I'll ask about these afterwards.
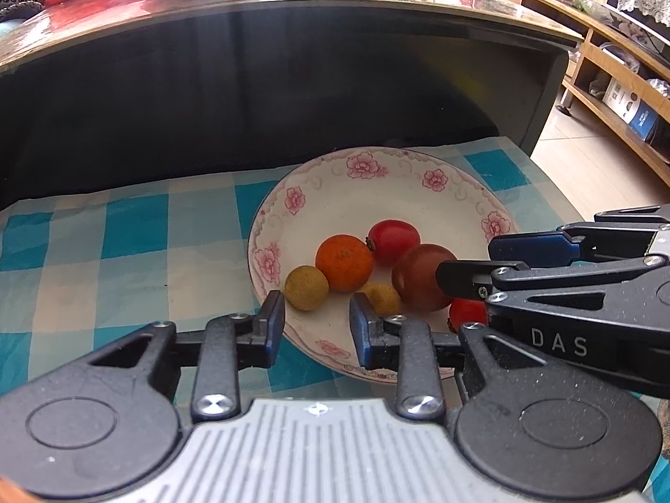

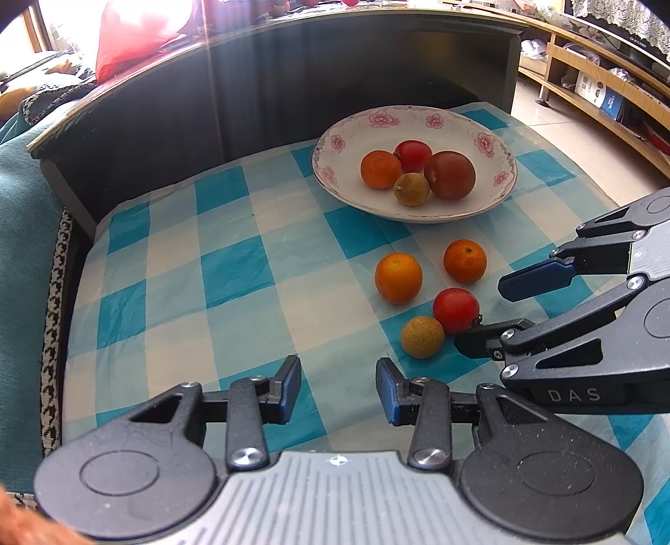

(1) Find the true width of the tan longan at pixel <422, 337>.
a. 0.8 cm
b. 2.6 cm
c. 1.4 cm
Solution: b
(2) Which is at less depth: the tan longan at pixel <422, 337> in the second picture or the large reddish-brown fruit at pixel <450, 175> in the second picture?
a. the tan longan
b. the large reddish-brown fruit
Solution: a
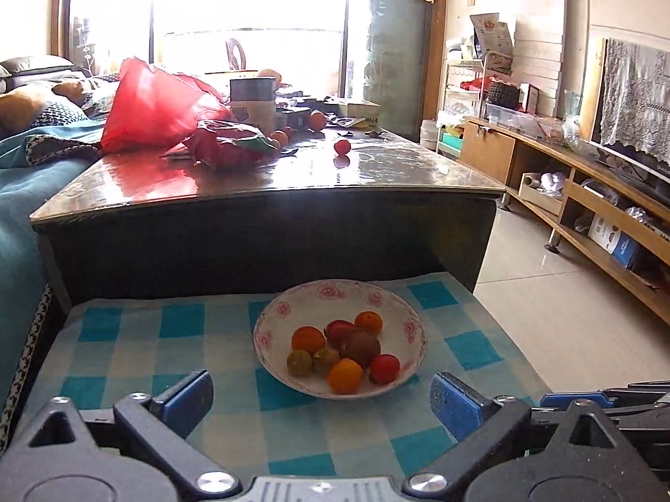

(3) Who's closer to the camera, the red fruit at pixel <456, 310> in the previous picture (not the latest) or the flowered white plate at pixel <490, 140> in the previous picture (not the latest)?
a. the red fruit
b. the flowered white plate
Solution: a
